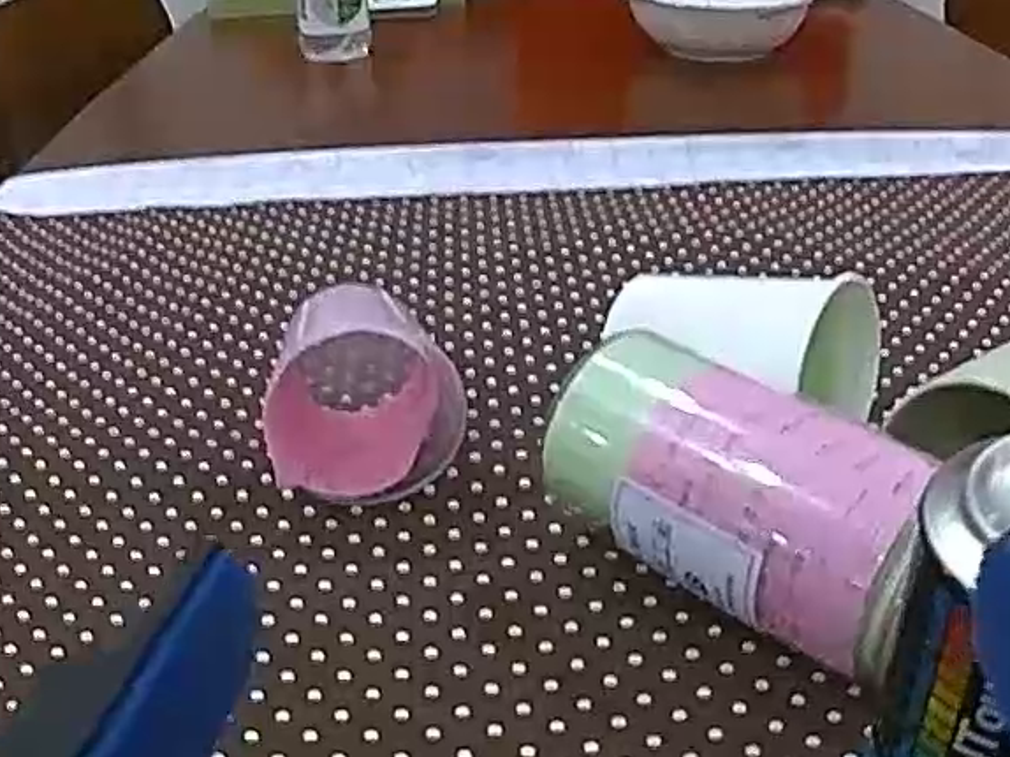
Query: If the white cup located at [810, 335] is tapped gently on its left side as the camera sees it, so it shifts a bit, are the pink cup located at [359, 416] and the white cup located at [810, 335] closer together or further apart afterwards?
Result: further apart
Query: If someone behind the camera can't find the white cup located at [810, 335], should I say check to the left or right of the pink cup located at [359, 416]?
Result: right
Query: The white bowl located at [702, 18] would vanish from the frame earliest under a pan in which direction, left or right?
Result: left
